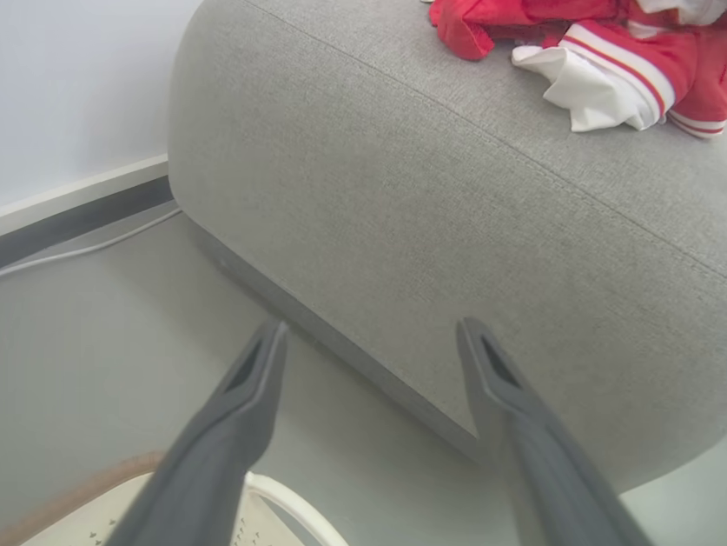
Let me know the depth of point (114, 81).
459 millimeters
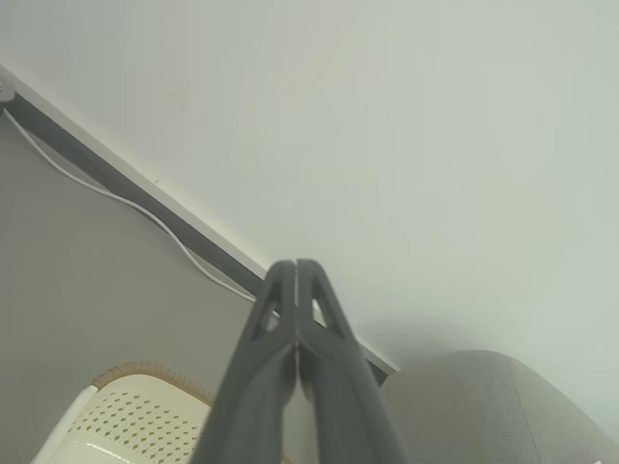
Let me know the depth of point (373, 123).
577 millimeters
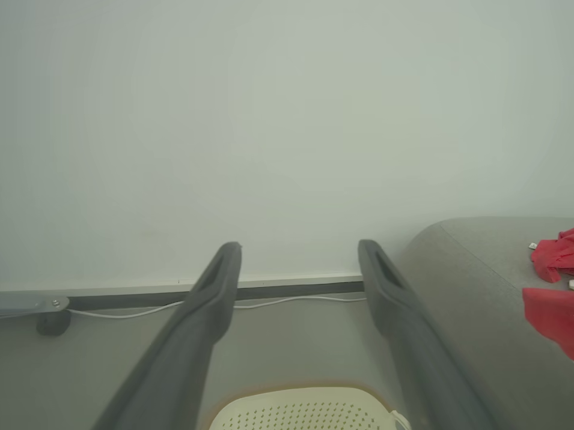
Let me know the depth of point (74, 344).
606 millimeters
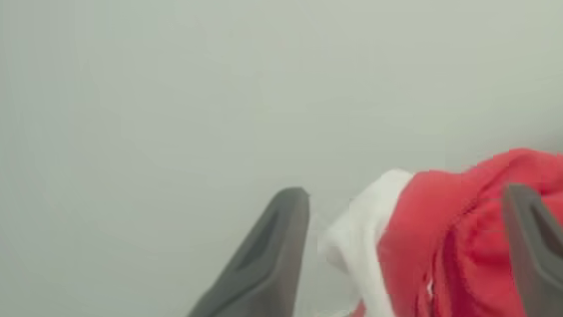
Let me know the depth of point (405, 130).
704 millimeters
